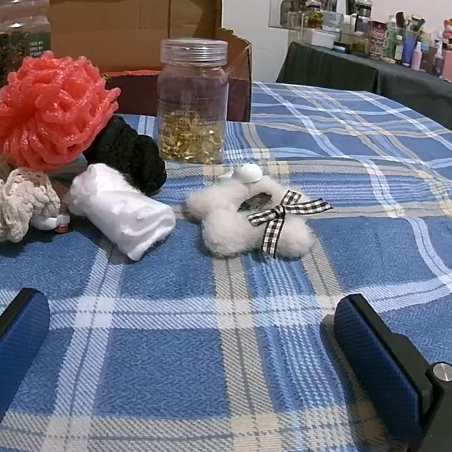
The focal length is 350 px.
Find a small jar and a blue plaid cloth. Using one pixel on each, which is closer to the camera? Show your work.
Small jar: at (191, 86), depth: about 19.0 cm
Blue plaid cloth: at (188, 418), depth: about 7.5 cm
Compare the depths: 7.5 < 19.0
Closer: blue plaid cloth
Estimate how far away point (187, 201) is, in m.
0.167
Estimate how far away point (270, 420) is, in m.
0.074
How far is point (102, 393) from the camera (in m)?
0.080
